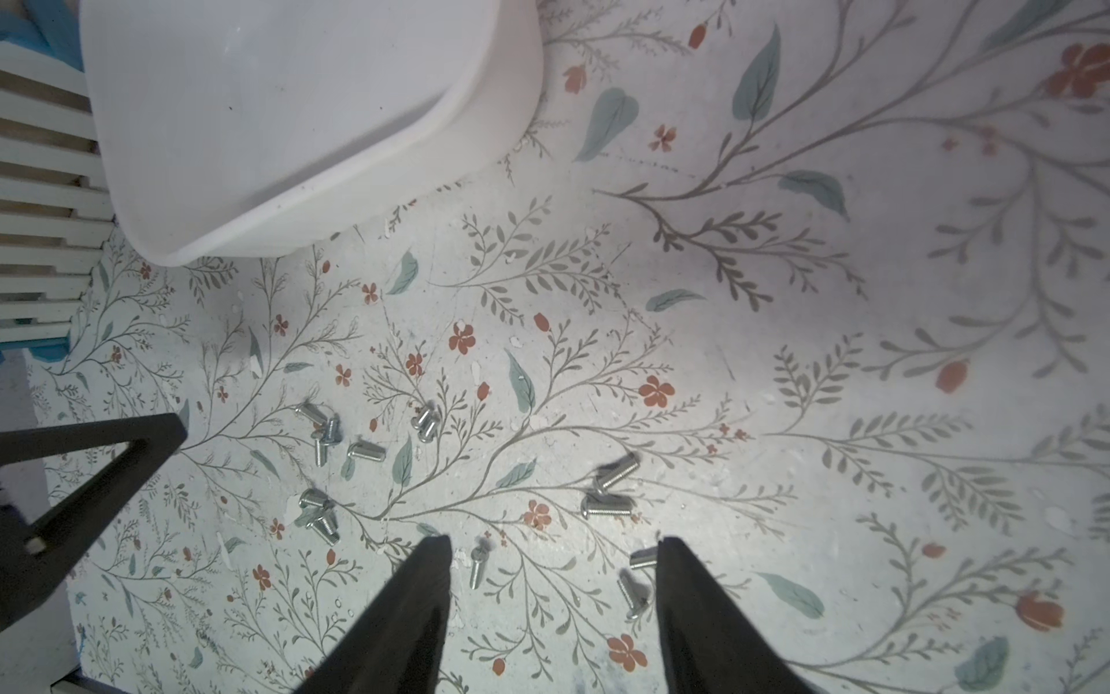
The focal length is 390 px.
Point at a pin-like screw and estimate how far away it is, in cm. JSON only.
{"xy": [614, 504], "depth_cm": 18.4}
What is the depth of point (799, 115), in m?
0.15
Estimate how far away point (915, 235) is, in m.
0.14
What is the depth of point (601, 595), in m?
0.20
